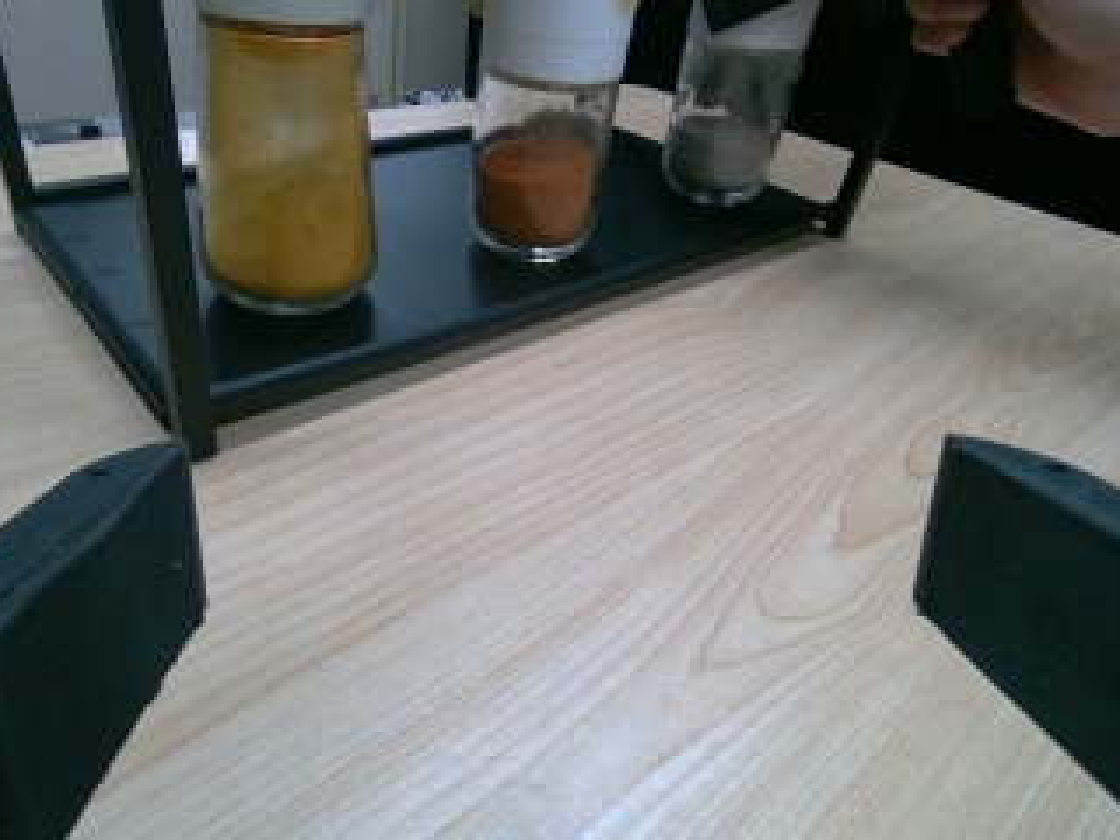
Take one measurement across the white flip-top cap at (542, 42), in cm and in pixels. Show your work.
True size ~ 6.4 cm
Edge pixels: (484, 42), (628, 42)
Size in pixels = 628 - 484 = 144 px
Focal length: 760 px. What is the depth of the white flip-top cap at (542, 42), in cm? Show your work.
Distance from the camera = focal length * true size / size in pixels = 760 * 6.4 / 144 = 33.8 cm
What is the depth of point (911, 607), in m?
0.232
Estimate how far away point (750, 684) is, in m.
0.204
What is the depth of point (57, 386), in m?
0.285
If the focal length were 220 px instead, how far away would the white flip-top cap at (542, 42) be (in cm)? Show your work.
Distance from the camera = focal length * true size / size in pixels = 220 * 6.4 / 144 = 9.8 cm
